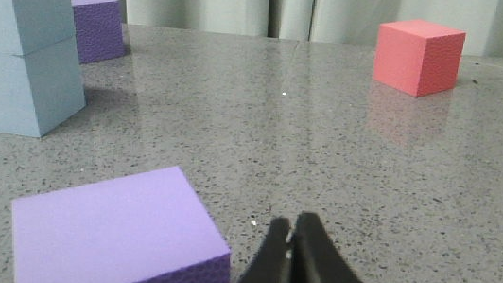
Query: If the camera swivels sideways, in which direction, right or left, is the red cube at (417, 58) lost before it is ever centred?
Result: left
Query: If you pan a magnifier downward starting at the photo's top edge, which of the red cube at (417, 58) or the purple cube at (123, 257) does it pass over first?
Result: the red cube
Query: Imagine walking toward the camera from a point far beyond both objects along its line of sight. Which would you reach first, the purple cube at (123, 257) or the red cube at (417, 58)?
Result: the red cube
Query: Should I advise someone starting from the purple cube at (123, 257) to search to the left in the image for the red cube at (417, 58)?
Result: no
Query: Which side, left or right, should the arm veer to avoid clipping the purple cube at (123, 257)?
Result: right
